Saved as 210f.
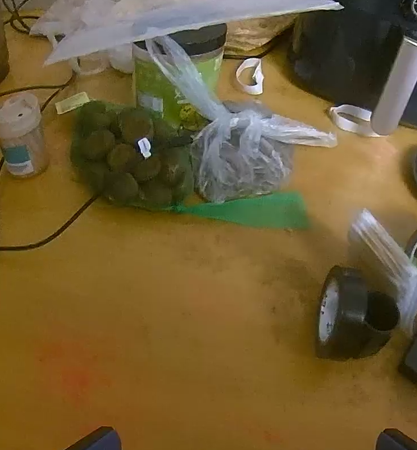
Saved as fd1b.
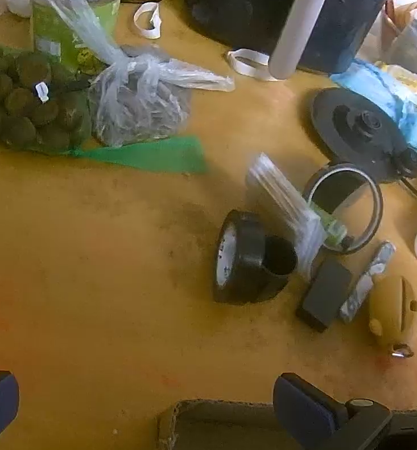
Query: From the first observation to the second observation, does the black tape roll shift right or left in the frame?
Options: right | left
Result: left
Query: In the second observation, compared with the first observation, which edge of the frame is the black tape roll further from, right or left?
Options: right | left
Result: right
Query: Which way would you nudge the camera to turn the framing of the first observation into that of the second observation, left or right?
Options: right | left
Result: right
